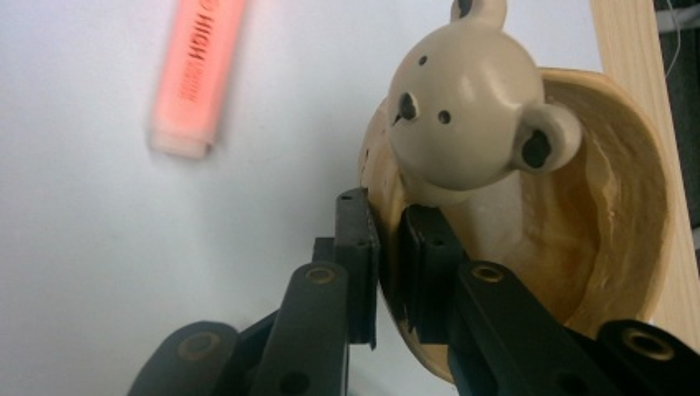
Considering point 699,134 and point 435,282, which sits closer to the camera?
point 435,282

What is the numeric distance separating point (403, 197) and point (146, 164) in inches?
4.78

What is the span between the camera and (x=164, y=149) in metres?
0.154

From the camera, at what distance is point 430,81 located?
6.9cm

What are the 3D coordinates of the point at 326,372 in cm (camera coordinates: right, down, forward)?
(-0.3, 2.4, 4.9)

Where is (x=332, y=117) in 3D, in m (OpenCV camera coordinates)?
(-0.008, -0.040, 0.180)

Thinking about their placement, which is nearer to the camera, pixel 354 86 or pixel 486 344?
pixel 486 344

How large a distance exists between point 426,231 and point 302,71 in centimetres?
12.4

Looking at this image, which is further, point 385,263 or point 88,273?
point 88,273

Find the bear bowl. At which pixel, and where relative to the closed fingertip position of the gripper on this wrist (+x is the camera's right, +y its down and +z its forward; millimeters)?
(580,205), offset (64, -4, 0)

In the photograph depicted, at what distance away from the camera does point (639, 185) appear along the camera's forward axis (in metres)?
0.095

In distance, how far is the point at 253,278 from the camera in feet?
0.552

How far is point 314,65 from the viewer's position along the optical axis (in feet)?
0.579

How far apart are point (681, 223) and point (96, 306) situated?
0.405 meters

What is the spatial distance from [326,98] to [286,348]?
0.145 m

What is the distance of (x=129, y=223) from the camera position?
0.500ft

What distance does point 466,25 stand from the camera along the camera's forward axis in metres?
0.070

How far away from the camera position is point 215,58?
14.9cm
